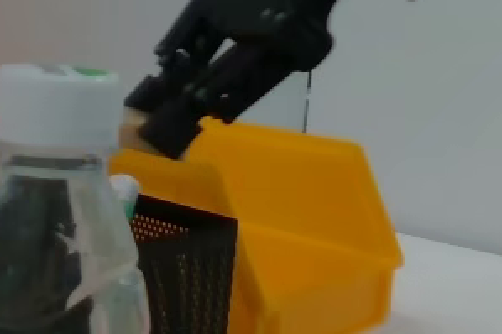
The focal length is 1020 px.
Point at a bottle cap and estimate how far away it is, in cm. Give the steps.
Location: (46, 106)
Edge pixels: (53, 147), (57, 67)
Apparent size = √((57 - 53)² + (147 - 67)²) = 80 px
Actual size ≈ 1.9 cm
Distance = focal length · actual size / apparent size = 1020 · 1.9 / 80 = 24.2 cm
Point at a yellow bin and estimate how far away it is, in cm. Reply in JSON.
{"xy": [318, 245], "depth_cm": 59.9}
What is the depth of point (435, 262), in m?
0.843
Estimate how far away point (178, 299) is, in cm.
38.8
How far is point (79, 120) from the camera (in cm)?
24.2
